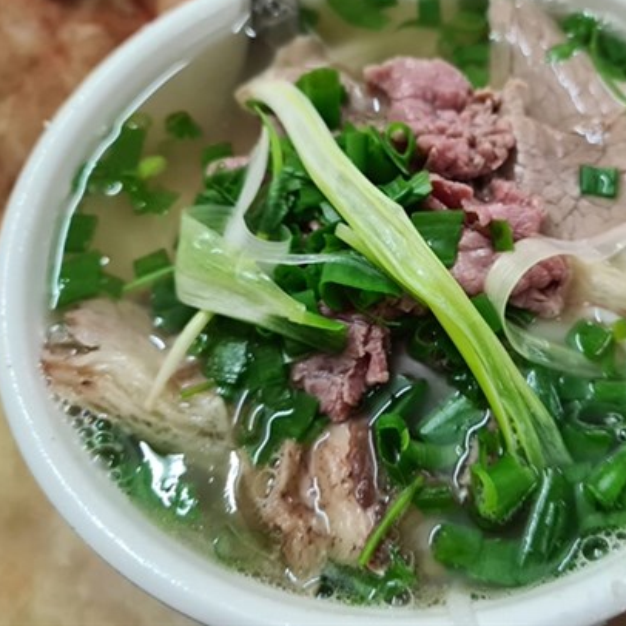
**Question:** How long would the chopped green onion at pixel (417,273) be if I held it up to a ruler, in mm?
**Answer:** 98 mm

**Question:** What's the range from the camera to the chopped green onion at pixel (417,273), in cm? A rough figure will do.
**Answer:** 30 cm

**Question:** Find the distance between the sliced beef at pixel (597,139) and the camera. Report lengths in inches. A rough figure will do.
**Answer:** 14 in

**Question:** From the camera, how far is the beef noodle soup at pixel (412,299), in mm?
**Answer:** 305 mm

